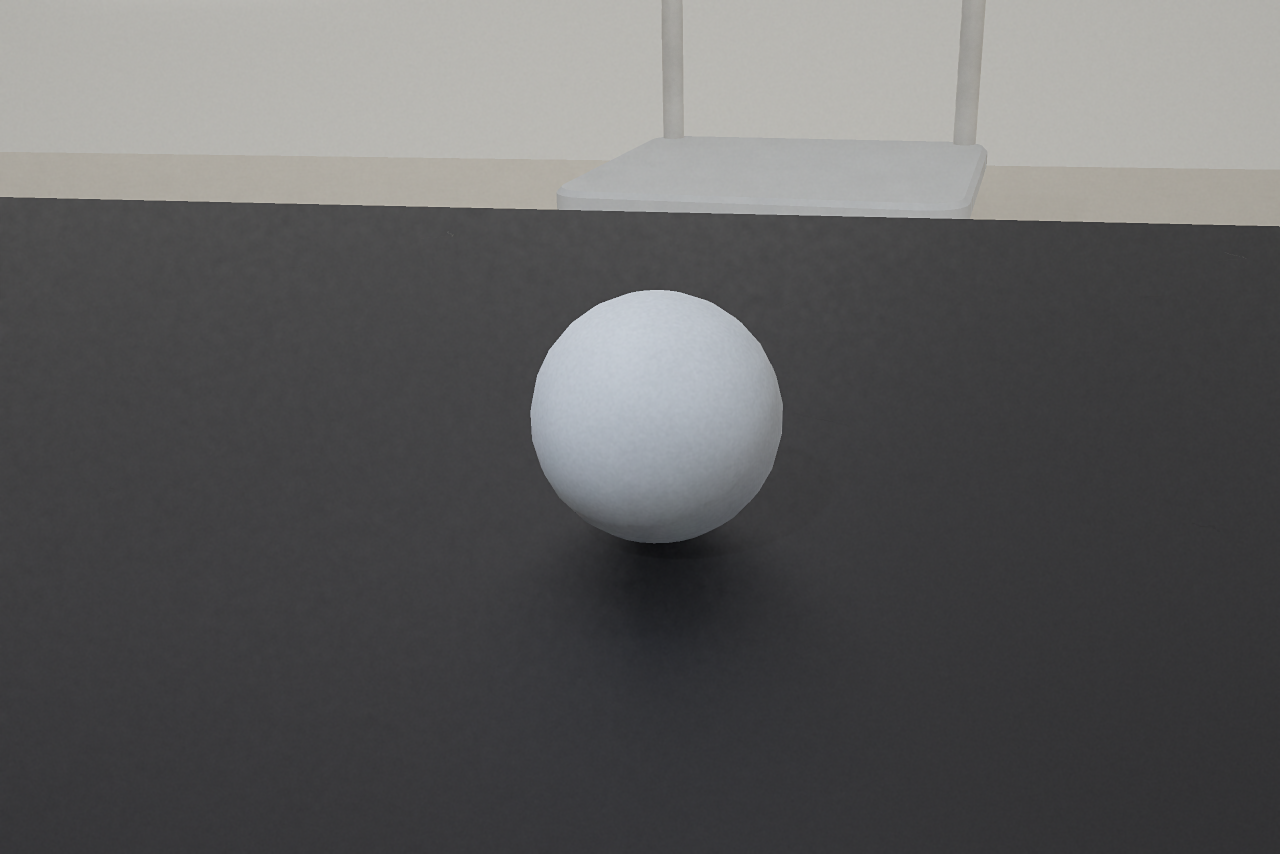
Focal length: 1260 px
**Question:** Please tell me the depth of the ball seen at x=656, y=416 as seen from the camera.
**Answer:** Looks like 19.4 cm.

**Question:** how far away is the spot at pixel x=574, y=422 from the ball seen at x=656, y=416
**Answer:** About 1.4 cm, straight-line.

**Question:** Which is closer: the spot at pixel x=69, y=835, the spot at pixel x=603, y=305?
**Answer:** The spot at pixel x=69, y=835 is nearer.

